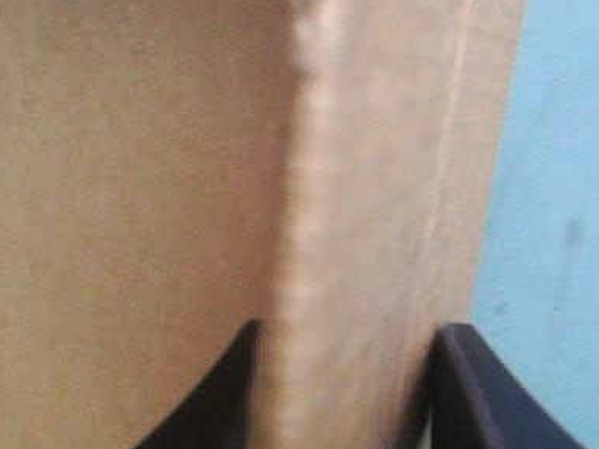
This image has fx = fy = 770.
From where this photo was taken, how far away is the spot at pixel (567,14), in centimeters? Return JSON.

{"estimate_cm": 27}

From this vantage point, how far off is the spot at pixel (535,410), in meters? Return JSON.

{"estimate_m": 0.09}

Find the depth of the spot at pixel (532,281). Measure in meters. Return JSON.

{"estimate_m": 0.28}

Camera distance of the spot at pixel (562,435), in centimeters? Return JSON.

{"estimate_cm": 9}

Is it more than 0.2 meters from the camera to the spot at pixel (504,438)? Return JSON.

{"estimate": false}

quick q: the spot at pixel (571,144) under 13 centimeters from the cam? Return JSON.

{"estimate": false}

